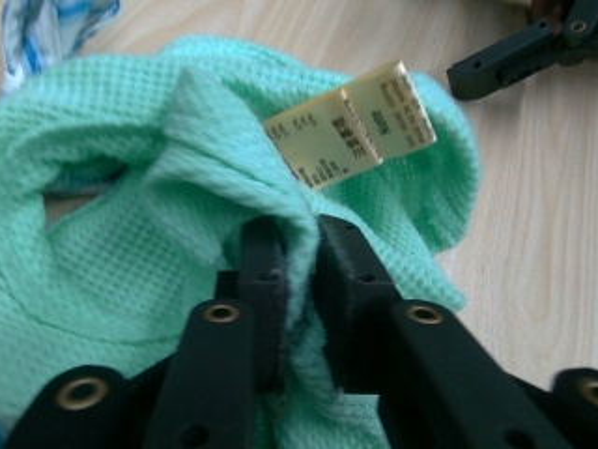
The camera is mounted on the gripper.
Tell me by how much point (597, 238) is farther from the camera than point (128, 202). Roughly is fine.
about 0.08 m
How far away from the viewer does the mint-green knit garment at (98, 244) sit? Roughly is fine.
about 0.10 m
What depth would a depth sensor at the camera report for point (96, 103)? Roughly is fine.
about 0.10 m
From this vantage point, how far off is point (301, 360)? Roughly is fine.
about 0.09 m
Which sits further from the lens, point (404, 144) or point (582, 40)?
point (582, 40)
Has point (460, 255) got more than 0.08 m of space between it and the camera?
yes
